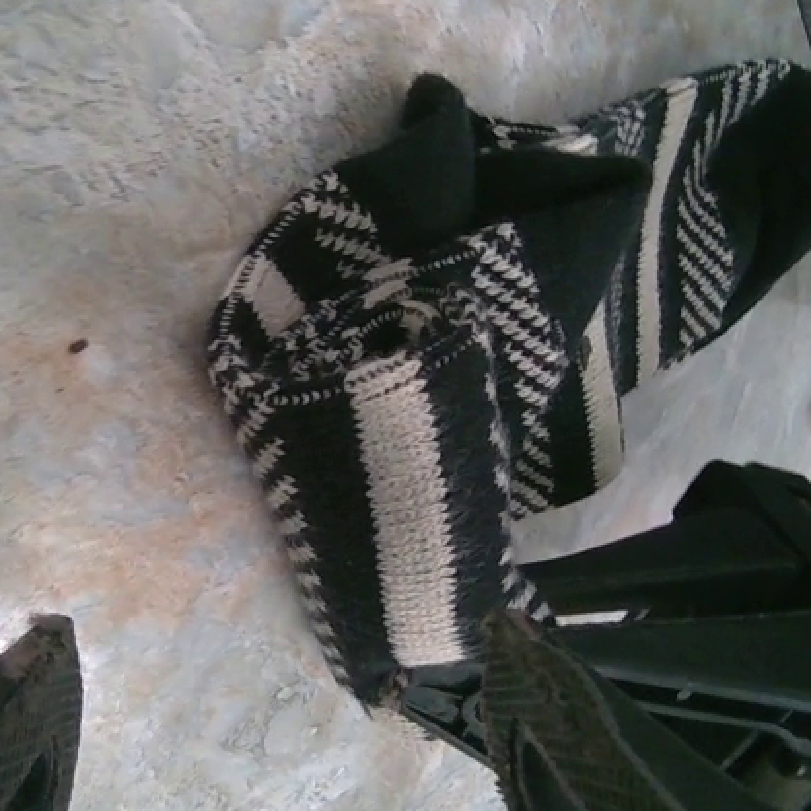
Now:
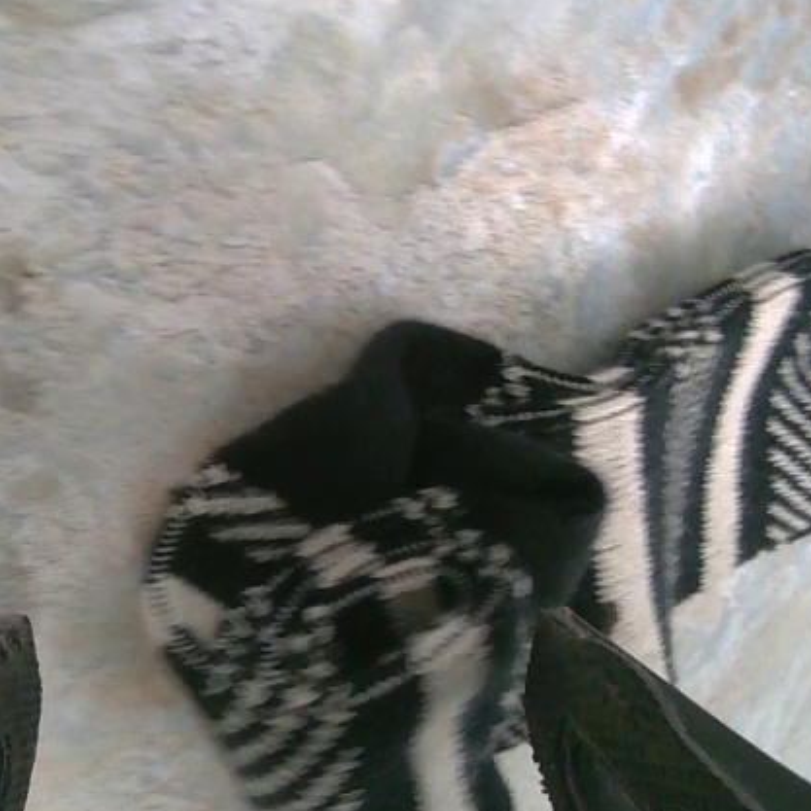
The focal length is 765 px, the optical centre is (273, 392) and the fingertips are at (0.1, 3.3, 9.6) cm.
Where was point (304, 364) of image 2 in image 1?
[173, 215]
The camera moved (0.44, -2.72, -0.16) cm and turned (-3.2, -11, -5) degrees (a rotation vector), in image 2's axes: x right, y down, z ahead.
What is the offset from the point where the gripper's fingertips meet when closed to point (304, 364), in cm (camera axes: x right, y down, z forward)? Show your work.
Match in image 1: (173, 215)
Lens distortion: small
Corrected for the turn = (173, 215) rotated by (3.2, 11, 5) degrees = (338, 168)
Shift in y = 168 - 364 = -196 px
Pixels from centre = 168 - 392 = -224 px
Depth = (focal length * move down - pixels from centre * move ahead) / shift = (765 * (-2.72) - (-224) * (-0.16)) / (-196) = (-2080.8 - 35.84) / (-196) = -2116.64 / (-196) = 10.8 cm
Right of the camera = (x - centre x) * depth / focal length = (304 - 273) * 10.8 / 765 = 0.4 cm
Down from the camera = (y - centre y) * depth / focal length = (364 - 392) * 10.8 / 765 = -0.4 cm
Offset = (right, down, depth) - fingertips = (0.4, -0.4, 10.8) - (0.1, 3.3, 9.6) = (0.3, -3.7, 1.2) cm
Is that point where the fingertips would close? no
